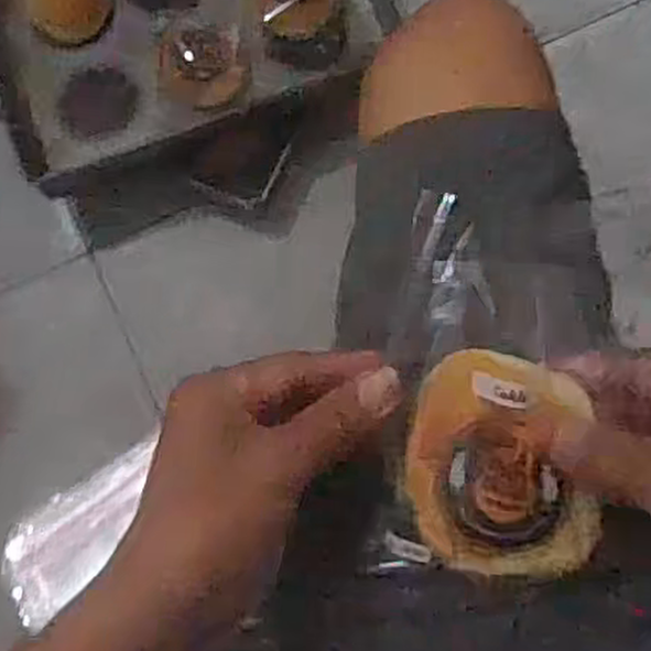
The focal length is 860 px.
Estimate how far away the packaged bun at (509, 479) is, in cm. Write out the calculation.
Opposite edges: (490, 350), (490, 578)
Physical span ≈ 9.7 cm
Span in pixels = 578 − 350 = 228 px
Distance from the camera = focal length × physical span / span in pixels = 860 × 9.7 / 228 = 36.6 cm
